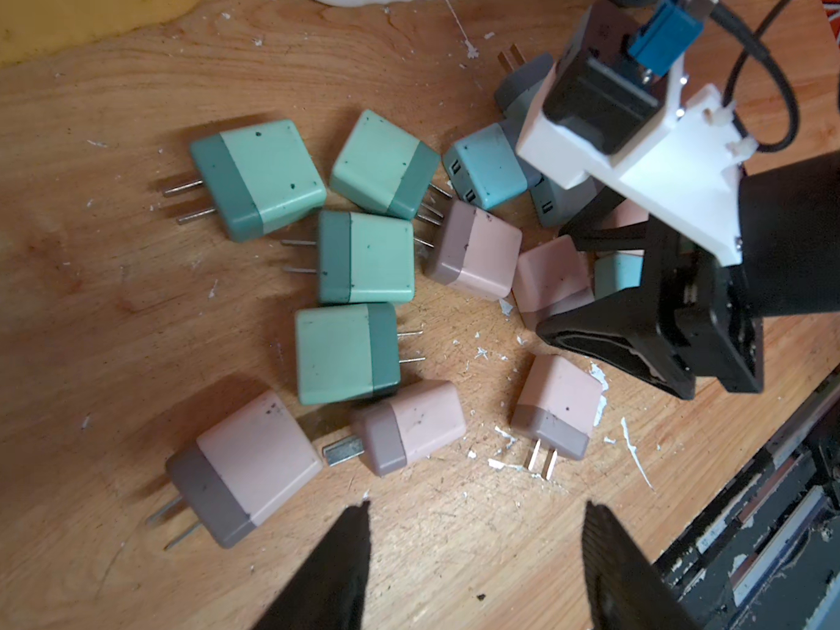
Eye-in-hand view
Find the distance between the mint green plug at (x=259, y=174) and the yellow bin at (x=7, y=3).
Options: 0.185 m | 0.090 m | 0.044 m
0.090 m
